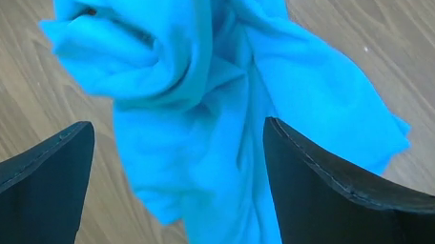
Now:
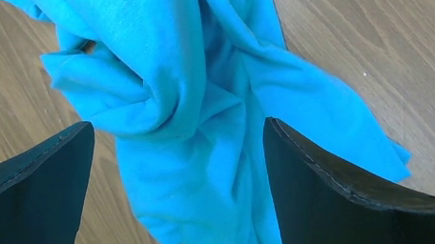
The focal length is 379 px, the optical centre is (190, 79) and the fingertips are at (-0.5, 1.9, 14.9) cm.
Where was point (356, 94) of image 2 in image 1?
[358, 68]
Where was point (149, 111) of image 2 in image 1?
[157, 75]
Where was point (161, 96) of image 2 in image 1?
[173, 57]
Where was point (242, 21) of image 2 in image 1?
out of view
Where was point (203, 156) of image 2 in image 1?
[206, 127]
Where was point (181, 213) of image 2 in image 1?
[182, 185]
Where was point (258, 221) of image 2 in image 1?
[259, 195]
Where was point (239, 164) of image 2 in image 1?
[243, 136]
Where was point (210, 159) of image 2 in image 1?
[214, 130]
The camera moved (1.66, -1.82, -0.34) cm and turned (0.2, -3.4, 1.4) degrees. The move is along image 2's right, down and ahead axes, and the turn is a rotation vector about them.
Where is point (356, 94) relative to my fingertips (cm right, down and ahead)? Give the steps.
Same point in image 1: (358, 68)
Lens distortion: small
Without the rotation = (358, 68) rotated by (-0.2, 3.4, -1.4) degrees = (385, 65)
Parallax in x = 385 - 356 = 29 px
Pixels from centre = 385 - 190 = 195 px
Depth = (focal length * move right - pixels from centre * move ahead) / parallax = (379 * 1.66 - 195 * (-0.34)) / 29 = (629.14 - (-66.3)) / 29 = 695.44 / 29 = 24.0 cm
Right of the camera = (x - centre x) * depth / focal length = (356 - 190) * 24.0 / 379 = 10.5 cm
Down from the camera = (y - centre y) * depth / focal length = (94 - 79) * 24.0 / 379 = 0.9 cm
Offset = (right, down, depth) - fingertips = (10.5, 0.9, 24.0) - (-0.5, 1.9, 14.9) = (11.0, -1.0, 9.1) cm
If I closed now, would that point be between the fingertips? no
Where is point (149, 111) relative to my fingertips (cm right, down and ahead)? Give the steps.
Same point in image 1: (157, 75)
Lens distortion: small
Without the rotation = (157, 75) rotated by (-0.2, 3.4, -1.4) degrees = (179, 77)
Parallax in y = 77 - 111 = -34 px
Pixels from centre = 77 - 79 = -2 px
Depth = (focal length * move down - pixels from centre * move ahead) / parallax = (379 * (-1.82) - (-2) * (-0.34)) / (-34) = (-689.78 - 0.68) / (-34) = -690.46 / (-34) = 20.3 cm
Right of the camera = (x - centre x) * depth / focal length = (149 - 190) * 20.3 / 379 = -2.2 cm
Down from the camera = (y - centre y) * depth / focal length = (111 - 79) * 20.3 / 379 = 1.7 cm
Offset = (right, down, depth) - fingertips = (-2.2, 1.7, 20.3) - (-0.5, 1.9, 14.9) = (-1.7, -0.2, 5.4) cm
If I closed now, would that point be between the fingertips? no
